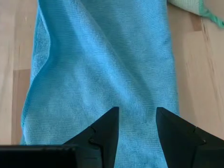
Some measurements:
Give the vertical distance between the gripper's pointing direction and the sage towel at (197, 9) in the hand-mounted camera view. Up 8.4 centimeters
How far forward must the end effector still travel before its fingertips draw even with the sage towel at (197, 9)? 13.5 centimeters
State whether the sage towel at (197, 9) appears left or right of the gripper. Right
